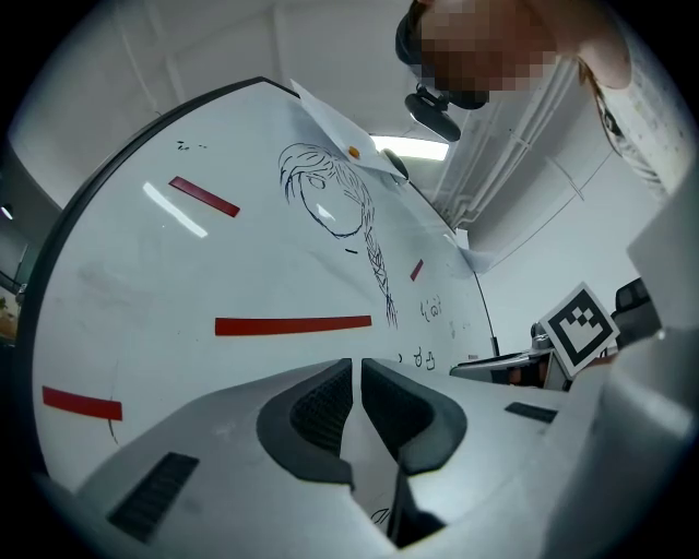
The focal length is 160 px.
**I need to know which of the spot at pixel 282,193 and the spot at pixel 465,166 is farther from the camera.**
The spot at pixel 465,166.

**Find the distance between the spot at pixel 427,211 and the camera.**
About 521 millimetres.

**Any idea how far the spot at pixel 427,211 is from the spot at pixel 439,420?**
About 602 millimetres.

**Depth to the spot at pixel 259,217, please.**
About 120 millimetres.

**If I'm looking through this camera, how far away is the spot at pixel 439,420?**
About 45 millimetres.

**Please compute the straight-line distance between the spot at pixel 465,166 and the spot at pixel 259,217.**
About 2912 millimetres.

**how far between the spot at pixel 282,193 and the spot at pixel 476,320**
About 651 millimetres.

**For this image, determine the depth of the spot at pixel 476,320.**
About 488 millimetres.

